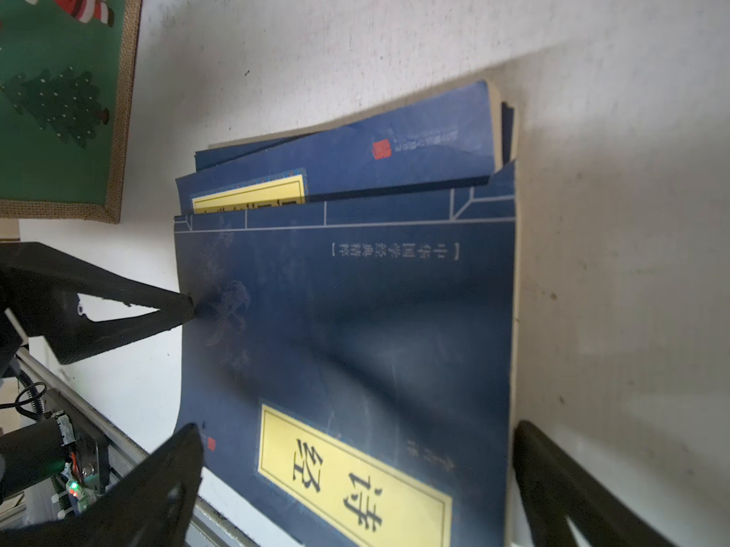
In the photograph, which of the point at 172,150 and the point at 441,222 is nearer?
the point at 441,222

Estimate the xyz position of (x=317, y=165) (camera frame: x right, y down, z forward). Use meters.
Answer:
(-0.021, -0.044, 0.130)

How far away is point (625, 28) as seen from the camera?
95 mm

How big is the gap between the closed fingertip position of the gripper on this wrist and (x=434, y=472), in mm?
35

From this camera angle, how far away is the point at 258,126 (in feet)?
0.56

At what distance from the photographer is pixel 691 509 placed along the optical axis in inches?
3.92

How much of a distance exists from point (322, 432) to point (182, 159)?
203 millimetres

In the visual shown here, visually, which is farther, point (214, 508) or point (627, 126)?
point (214, 508)

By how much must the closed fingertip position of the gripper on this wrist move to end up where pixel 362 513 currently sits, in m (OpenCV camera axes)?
(0.003, 0.041, 0.030)

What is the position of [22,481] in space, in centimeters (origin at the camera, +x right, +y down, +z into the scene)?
(-39.6, 22.4, 33.8)

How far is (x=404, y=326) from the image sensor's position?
112 mm

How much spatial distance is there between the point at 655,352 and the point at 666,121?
0.07 m

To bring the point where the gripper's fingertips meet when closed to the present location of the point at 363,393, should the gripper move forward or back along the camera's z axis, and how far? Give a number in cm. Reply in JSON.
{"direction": "forward", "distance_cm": 2.7}

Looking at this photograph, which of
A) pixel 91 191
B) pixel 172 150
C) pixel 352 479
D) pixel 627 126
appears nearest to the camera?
pixel 627 126

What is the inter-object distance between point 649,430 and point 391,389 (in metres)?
0.08

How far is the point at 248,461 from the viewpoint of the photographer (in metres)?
0.16

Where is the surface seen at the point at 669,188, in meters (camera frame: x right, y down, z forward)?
(0.089, -0.023, 0.094)

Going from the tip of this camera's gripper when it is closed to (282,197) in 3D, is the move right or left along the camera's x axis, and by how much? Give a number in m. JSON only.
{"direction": "left", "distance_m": 0.035}

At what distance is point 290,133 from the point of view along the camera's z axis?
15.9 centimetres

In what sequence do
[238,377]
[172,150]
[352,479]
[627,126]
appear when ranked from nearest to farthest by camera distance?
[627,126]
[352,479]
[238,377]
[172,150]

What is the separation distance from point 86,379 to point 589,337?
1.588 feet

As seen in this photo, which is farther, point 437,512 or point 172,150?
point 172,150

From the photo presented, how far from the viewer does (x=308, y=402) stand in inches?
5.44

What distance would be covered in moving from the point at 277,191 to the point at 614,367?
0.15 meters

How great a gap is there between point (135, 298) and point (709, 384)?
233 mm

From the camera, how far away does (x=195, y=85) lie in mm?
203

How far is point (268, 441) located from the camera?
0.503ft
